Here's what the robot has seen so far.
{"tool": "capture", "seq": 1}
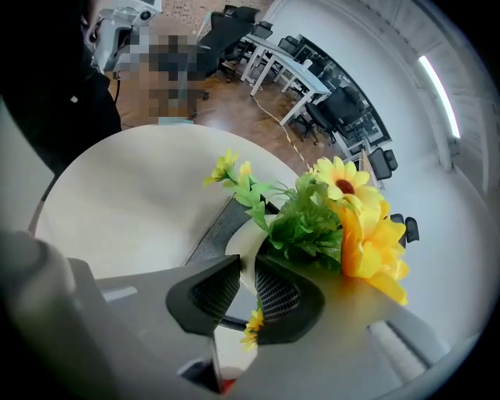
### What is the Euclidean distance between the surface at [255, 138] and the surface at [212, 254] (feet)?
4.7 ft

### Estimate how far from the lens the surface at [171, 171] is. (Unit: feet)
0.7 ft

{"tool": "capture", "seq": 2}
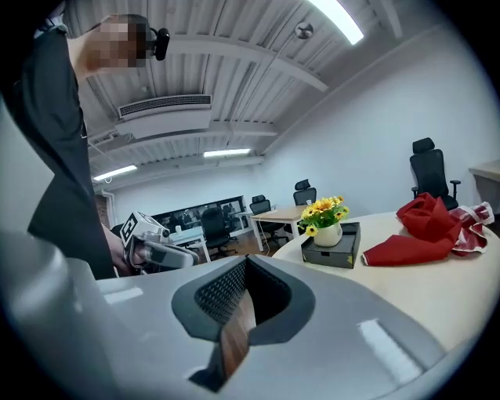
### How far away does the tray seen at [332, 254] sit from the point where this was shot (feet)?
1.1 ft

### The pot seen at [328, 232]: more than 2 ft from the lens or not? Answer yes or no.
no

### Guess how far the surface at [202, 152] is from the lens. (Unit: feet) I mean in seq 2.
11.4 ft

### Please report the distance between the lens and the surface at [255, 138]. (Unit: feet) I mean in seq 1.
4.3 ft

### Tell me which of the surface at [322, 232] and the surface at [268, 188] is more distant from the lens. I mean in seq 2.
the surface at [268, 188]

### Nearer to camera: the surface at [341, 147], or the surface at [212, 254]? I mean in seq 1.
the surface at [212, 254]

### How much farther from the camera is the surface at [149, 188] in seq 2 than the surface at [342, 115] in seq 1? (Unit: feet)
5.8 ft

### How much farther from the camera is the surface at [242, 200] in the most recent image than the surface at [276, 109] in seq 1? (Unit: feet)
9.0 ft

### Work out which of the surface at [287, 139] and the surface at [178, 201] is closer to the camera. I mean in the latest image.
the surface at [287, 139]

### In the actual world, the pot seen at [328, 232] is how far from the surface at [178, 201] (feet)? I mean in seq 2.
13.3 ft

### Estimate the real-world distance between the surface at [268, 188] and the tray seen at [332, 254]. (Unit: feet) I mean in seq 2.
13.2 ft

